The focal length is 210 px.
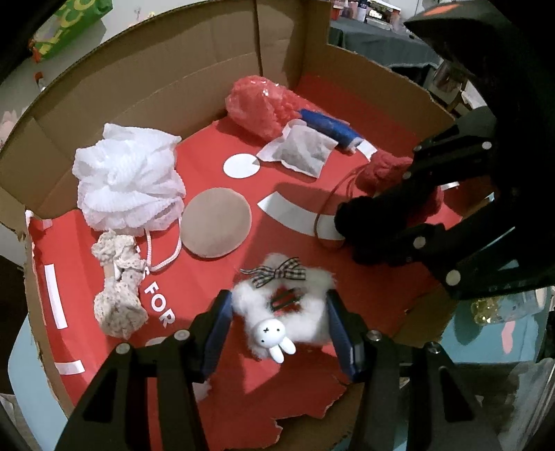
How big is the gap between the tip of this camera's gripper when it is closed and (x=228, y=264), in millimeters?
39

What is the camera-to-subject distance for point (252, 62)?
16.1cm

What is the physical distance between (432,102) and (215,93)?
0.678ft

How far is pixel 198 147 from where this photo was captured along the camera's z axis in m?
0.184

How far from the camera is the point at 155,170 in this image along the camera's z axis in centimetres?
12.5

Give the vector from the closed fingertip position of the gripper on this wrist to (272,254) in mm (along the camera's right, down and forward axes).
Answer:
(-3, -26, -2)

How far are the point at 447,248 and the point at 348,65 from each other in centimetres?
20.9

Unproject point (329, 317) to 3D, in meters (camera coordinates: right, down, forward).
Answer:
(0.027, 0.041, 0.105)

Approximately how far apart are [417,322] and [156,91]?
0.262 meters

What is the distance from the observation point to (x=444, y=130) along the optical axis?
100 millimetres

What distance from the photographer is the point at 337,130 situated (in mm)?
174

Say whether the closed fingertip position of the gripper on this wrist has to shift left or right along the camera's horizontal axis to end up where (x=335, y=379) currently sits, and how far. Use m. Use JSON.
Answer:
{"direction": "right", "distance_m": 0.034}

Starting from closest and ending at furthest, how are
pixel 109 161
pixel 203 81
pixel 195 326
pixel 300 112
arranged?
1. pixel 195 326
2. pixel 109 161
3. pixel 203 81
4. pixel 300 112

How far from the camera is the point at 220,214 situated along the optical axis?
14.5 cm

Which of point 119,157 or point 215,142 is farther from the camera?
point 215,142

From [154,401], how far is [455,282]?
182 millimetres

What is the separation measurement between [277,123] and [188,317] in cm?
16.8

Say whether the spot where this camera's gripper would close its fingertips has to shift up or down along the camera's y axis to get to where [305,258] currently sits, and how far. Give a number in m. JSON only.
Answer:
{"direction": "up", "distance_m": 0.023}

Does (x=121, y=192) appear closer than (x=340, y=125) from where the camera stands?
Yes

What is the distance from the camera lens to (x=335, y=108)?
0.670 ft

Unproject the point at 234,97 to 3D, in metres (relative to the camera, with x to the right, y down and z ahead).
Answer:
(-0.040, -0.132, 0.161)

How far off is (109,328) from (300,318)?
0.114 metres

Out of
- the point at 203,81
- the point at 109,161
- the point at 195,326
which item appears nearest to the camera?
the point at 195,326

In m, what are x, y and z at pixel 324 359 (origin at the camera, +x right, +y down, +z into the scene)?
(0.028, 0.072, 0.112)

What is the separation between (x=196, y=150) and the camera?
0.182m

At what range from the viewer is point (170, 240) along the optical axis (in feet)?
0.477

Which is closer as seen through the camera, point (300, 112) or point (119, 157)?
point (119, 157)
